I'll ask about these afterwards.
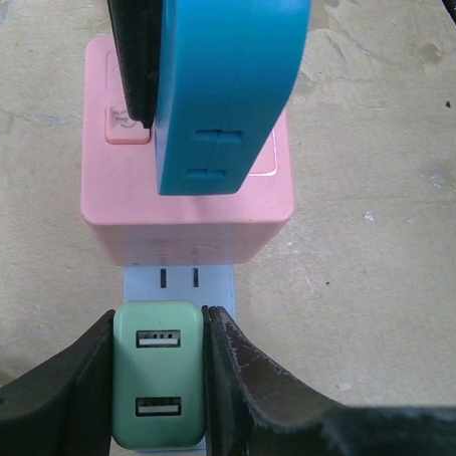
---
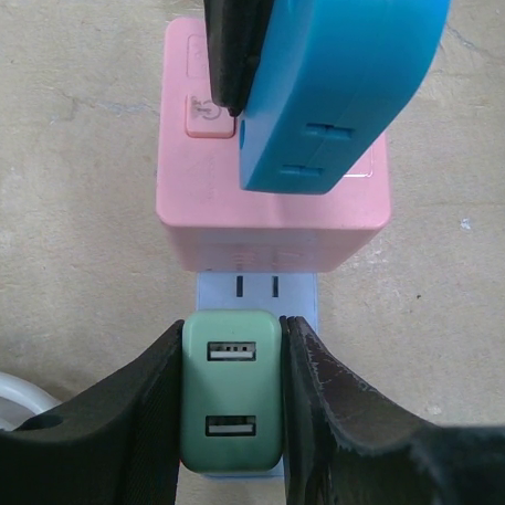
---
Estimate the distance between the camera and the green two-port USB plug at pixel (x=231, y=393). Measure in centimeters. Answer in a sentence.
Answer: The picture puts the green two-port USB plug at pixel (x=231, y=393) at a depth of 11.8 cm.
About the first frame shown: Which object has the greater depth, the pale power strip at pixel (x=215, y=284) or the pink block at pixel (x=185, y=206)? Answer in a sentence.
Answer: Comparing how far the pale power strip at pixel (x=215, y=284) and the pink block at pixel (x=185, y=206) are from the camera, the farther is the pale power strip.
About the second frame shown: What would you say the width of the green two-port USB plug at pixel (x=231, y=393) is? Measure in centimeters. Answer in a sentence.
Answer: In reality, the green two-port USB plug at pixel (x=231, y=393) is 2.5 cm wide.
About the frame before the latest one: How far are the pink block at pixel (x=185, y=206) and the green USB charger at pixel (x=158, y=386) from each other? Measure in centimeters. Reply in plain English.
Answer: Straight-line distance, the pink block at pixel (x=185, y=206) to the green USB charger at pixel (x=158, y=386): 4.9 cm.
